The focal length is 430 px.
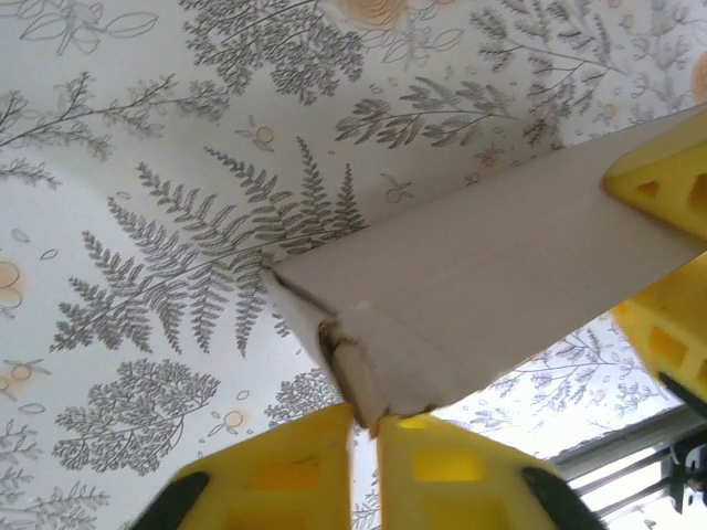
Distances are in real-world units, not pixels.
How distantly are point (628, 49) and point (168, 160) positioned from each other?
28.3 centimetres

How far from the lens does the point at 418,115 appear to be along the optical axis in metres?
0.23

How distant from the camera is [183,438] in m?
0.22

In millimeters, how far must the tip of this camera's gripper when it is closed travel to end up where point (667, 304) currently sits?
88

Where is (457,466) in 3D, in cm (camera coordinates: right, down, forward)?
(1.7, 3.3, 7.1)

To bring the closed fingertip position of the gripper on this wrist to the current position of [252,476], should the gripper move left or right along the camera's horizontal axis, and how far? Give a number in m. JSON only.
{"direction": "left", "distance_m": 0.018}

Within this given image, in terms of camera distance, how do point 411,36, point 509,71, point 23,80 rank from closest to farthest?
point 23,80 → point 411,36 → point 509,71

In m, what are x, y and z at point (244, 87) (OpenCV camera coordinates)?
(-0.052, -0.082, 0.196)

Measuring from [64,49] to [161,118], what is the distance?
0.04 m

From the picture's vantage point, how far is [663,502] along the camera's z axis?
1.225ft

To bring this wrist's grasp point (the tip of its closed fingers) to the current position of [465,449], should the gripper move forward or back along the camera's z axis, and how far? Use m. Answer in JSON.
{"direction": "back", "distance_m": 0.024}

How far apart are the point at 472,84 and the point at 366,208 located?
0.301 feet

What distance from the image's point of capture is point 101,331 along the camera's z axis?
0.635ft

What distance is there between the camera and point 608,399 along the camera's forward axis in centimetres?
32.4

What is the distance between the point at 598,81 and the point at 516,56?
0.212ft

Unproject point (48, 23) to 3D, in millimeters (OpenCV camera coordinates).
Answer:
(-121, -95, 167)

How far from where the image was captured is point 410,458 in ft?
0.23

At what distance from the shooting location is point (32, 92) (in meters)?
0.17

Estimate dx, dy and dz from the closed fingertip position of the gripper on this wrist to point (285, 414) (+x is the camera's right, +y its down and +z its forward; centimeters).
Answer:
(-4.1, 4.6, 13.9)

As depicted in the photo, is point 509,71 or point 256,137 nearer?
point 256,137

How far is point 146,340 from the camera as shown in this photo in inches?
7.92

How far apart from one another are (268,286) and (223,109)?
85 mm

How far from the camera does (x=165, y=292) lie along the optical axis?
0.20 m

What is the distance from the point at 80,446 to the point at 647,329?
23.5 cm

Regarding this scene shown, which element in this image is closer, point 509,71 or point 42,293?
point 42,293

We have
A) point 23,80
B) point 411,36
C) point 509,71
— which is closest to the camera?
point 23,80

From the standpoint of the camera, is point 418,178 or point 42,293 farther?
point 418,178
